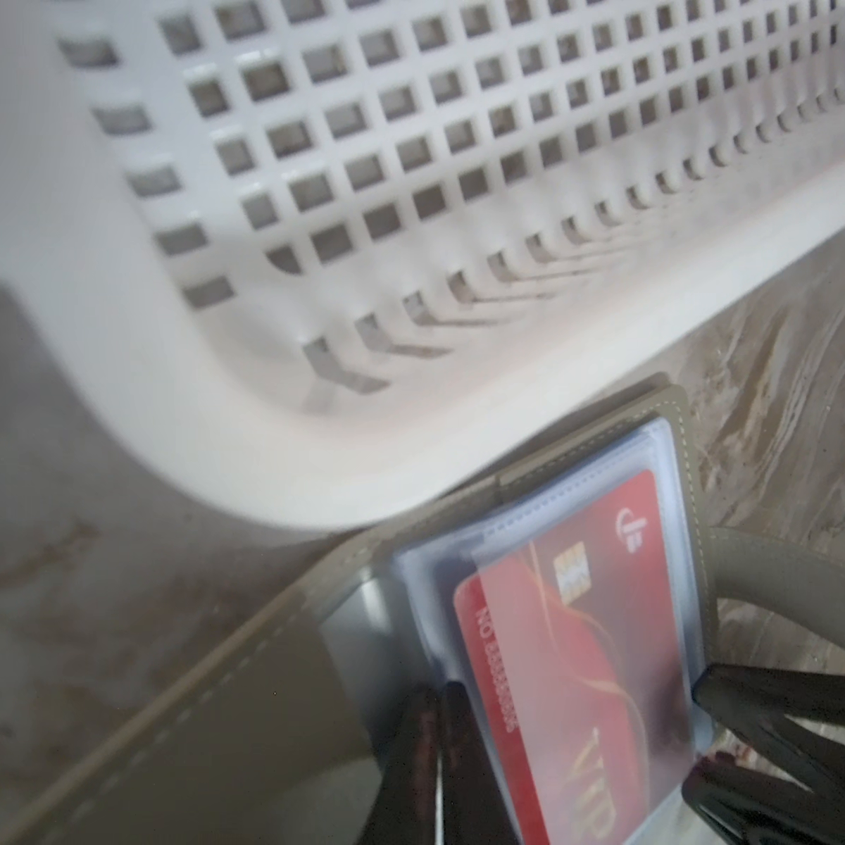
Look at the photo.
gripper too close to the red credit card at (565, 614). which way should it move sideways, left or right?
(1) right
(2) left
2
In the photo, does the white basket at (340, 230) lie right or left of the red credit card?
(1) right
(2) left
2
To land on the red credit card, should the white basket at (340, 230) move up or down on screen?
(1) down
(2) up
1
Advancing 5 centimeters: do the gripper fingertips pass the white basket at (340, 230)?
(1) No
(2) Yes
2
